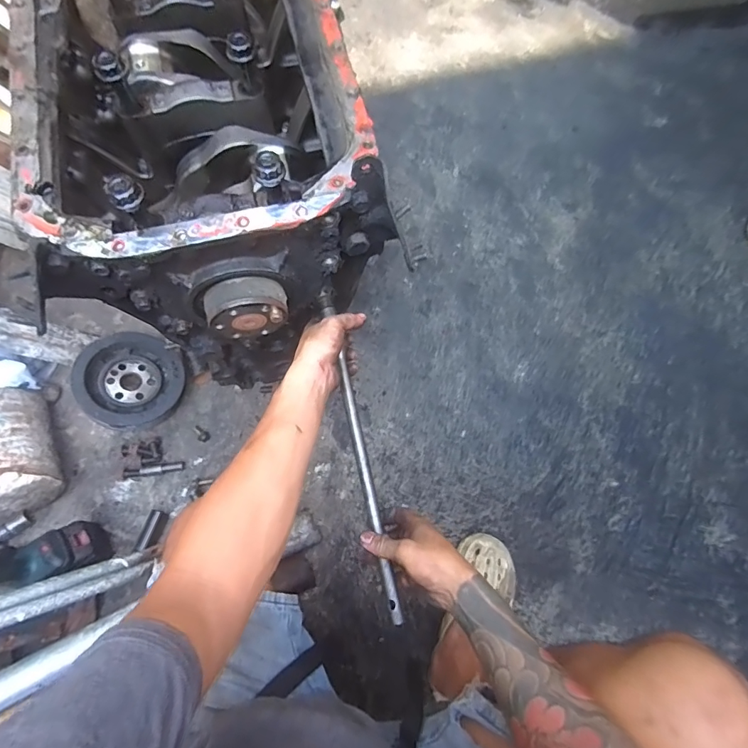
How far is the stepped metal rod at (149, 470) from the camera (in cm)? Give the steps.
Edges: (122, 475), (185, 465)
True span ≈ 12.5 cm
Apparent span = √((185 - 122)² + (475 - 465)²) = 64 px
Focal length ≈ 430 px
Depth = focal length × true span / apparent span = 430 × 12.5 / 64 = 84.0 cm
